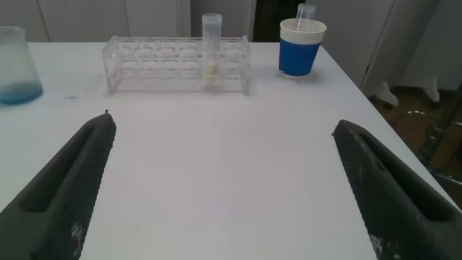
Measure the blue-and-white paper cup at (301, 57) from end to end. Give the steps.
Real size: about 9.4 cm
Edges: (301, 76), (303, 22)
Size in the image = sqrt((303 - 301)^2 + (76 - 22)^2) = 54 px
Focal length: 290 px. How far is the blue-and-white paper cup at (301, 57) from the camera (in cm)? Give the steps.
Depth = focal length * real size / size in the image = 290 * 9.4 / 54 = 50.5 cm
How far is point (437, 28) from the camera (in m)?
1.595
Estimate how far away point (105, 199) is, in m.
0.315
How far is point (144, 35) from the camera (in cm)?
131.0
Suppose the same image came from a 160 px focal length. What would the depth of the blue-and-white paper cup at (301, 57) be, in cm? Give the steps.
Depth = focal length * real size / size in the image = 160 * 9.4 / 54 = 27.9 cm
